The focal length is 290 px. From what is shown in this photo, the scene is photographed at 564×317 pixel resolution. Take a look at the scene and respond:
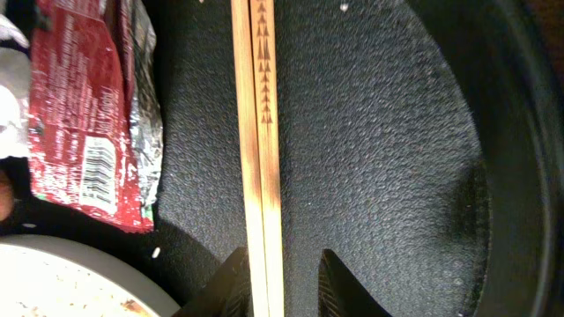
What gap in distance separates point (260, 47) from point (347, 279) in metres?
0.081

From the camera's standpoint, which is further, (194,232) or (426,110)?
(194,232)

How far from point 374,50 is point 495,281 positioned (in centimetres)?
10.9

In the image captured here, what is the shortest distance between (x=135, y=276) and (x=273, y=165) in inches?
3.47

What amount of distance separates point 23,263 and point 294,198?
14.5 centimetres

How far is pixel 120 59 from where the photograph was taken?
106mm

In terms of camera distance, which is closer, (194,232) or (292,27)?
(292,27)

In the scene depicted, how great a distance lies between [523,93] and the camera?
0.094 metres

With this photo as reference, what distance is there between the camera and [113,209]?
0.436ft

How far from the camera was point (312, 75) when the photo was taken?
11.1 centimetres

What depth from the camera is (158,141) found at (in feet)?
0.407

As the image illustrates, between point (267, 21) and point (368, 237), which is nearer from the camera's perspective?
point (267, 21)

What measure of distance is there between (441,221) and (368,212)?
0.030 meters

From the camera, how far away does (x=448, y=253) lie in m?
0.125

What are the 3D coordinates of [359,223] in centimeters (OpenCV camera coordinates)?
(3.6, 2.9, 12.8)

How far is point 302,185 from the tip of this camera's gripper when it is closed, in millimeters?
40

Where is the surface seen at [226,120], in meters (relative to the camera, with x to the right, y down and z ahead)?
(-0.022, -0.016, 0.121)

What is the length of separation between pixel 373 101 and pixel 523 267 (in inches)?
3.51

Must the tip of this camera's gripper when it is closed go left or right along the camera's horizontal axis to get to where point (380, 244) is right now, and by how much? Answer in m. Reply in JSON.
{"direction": "right", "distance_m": 0.046}

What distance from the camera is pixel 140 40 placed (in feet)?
0.349

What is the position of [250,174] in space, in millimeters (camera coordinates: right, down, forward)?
(-12, 7, 120)

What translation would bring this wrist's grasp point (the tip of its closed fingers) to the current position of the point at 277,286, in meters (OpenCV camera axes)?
(-0.001, 0.027, 0.042)

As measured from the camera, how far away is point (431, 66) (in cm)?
10.2

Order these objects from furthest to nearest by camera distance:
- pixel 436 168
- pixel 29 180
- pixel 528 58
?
pixel 29 180 → pixel 436 168 → pixel 528 58

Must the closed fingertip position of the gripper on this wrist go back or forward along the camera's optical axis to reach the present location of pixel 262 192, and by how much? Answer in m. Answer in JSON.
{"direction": "forward", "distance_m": 0.028}

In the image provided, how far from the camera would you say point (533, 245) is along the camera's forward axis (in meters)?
0.109

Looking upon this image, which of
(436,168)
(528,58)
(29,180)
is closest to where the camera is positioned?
(528,58)
